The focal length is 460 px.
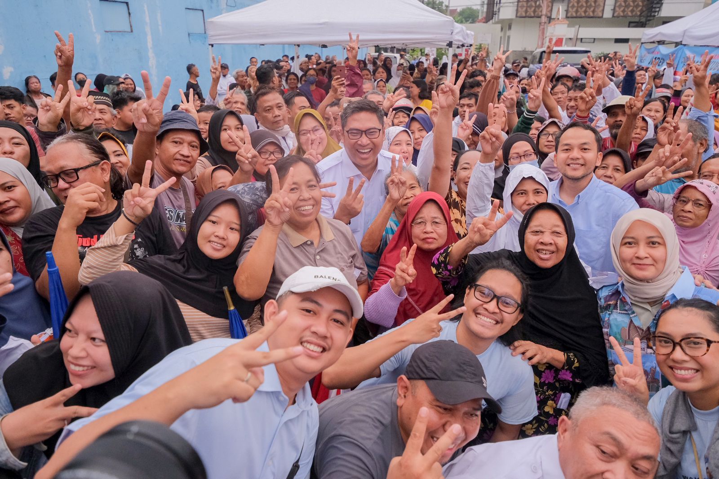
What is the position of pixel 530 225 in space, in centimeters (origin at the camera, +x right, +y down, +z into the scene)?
(95, -8, 253)

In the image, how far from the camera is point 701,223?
304cm

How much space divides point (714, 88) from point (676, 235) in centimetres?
583

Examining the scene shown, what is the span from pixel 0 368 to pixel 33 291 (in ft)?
1.50

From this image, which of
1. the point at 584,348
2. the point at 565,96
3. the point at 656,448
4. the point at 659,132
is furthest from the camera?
the point at 565,96

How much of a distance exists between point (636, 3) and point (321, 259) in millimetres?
42104

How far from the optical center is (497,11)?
43688 millimetres

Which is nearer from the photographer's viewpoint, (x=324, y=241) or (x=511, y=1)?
(x=324, y=241)

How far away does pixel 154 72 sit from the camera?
11.6 m

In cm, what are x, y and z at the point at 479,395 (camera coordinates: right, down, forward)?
(43, 56, 163)

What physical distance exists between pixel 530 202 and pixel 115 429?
277 centimetres

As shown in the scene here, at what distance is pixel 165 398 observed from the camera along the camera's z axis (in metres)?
1.05

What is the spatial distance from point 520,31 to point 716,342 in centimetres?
4434

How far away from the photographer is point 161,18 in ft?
38.3

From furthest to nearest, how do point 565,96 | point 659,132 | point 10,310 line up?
point 565,96 > point 659,132 > point 10,310

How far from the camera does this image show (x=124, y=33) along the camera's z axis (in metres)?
10.4

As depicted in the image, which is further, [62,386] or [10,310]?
[10,310]

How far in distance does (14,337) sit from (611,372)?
284 centimetres

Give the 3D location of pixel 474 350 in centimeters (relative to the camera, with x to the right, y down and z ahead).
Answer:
(55, 53, 217)

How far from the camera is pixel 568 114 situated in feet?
22.1

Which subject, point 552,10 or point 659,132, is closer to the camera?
point 659,132

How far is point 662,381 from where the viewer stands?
89.0 inches

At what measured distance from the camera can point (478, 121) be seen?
5262 mm
